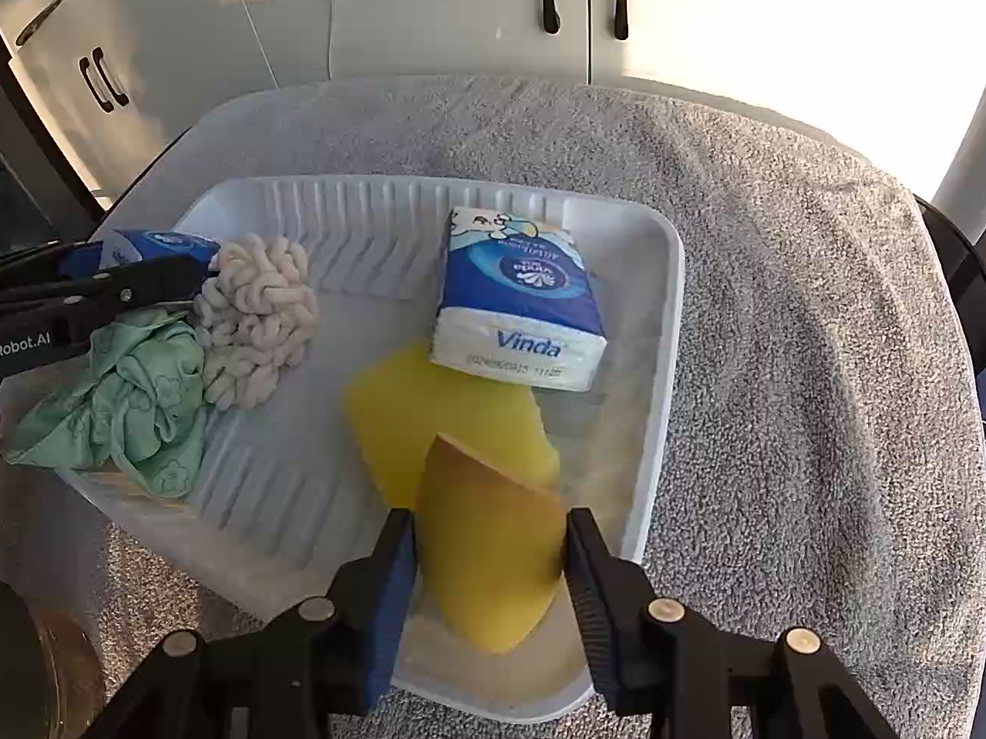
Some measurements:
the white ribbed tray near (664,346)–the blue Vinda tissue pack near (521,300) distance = 2.0 inches
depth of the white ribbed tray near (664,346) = 6.0 inches
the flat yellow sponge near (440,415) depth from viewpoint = 5.9 inches
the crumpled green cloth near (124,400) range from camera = 5.7 inches
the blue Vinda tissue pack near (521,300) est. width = 2.0 inches
